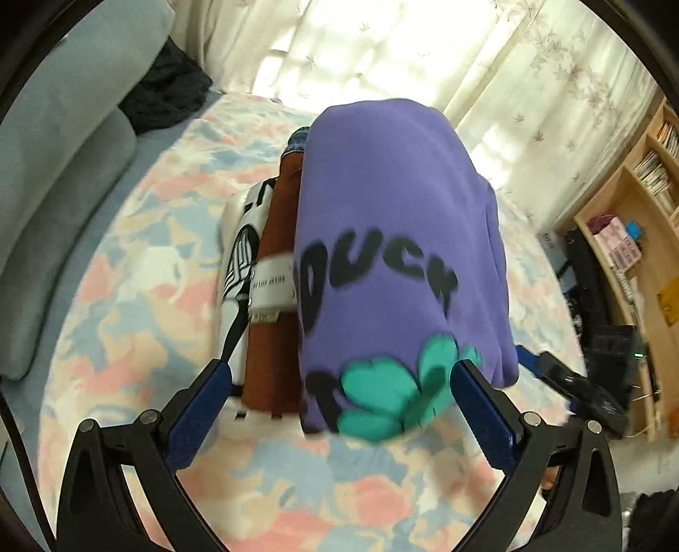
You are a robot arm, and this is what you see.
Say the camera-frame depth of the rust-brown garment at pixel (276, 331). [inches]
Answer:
7.6
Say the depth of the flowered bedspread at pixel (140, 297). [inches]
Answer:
12.1
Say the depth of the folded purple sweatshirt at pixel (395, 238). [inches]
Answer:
5.1
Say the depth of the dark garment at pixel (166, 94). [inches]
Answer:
19.0
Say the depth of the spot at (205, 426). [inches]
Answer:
3.1
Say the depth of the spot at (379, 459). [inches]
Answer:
12.6
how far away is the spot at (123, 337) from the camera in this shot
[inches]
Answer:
10.7
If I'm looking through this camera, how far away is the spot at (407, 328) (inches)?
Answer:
4.5
